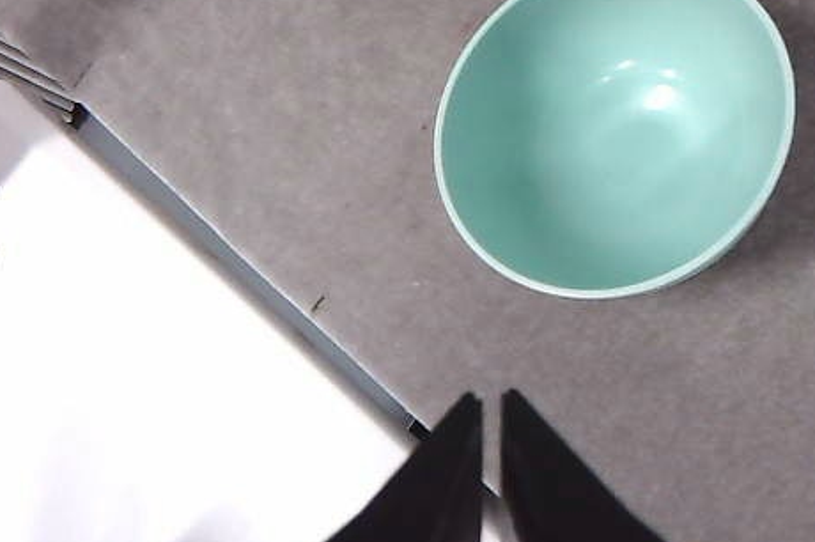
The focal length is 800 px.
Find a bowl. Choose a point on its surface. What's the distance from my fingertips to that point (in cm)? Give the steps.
Where the fingertips would meet: at (493, 418), depth ≈ 12.3 cm
Bowl: at (615, 123), depth ≈ 31.1 cm
Ahead = object depth - fingertip depth = 31.1 - 12.3 = 18.8 cm
Right of the fingertips ≈ 4.9 cm
Down from the fingertips ≈ -7.0 cm
Straight-line distance = √(ahead² + right² + down²) = √(18.8² + 4.9² + (-7.0)²) = 20.7 cm
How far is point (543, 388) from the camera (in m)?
0.30
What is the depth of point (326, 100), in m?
0.38
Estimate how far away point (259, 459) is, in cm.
33.6
